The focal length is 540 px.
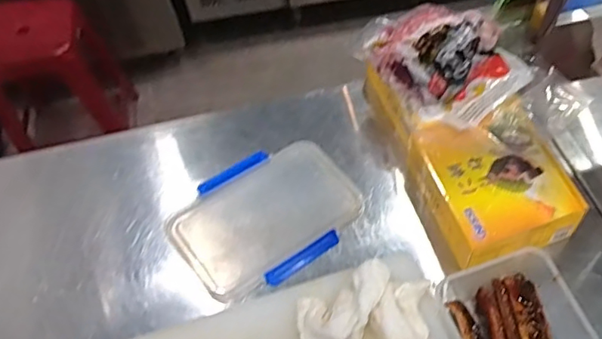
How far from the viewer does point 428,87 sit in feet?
2.60

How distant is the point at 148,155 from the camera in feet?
2.93

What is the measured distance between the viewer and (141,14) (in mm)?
1984

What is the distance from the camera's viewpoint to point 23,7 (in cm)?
164.6

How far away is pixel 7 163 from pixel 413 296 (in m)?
0.63

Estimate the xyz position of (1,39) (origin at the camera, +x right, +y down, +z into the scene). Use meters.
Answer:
(-0.753, -0.332, 1.657)

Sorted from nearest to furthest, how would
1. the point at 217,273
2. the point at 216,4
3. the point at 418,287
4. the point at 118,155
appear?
the point at 418,287
the point at 217,273
the point at 118,155
the point at 216,4

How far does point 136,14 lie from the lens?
1.98 meters

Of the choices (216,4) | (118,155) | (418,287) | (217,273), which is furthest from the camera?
(216,4)

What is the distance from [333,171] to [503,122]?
269mm

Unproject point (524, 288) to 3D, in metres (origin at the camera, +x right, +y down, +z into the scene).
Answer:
(0.298, 0.160, 0.675)

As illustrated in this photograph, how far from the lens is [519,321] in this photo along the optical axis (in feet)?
2.10

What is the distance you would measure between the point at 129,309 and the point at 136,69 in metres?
1.43

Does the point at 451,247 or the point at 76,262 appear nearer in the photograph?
the point at 451,247

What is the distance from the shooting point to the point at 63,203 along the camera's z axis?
0.86m

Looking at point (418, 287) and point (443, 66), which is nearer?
point (418, 287)

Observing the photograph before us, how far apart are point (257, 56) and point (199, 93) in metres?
0.26

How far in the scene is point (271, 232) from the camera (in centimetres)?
80.0

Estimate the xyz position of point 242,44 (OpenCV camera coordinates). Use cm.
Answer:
(-19.6, -45.9, 216.1)

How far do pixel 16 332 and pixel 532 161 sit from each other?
0.70 m

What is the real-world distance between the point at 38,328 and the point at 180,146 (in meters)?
0.31

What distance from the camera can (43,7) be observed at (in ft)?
5.43

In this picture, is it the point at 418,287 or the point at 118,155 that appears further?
the point at 118,155
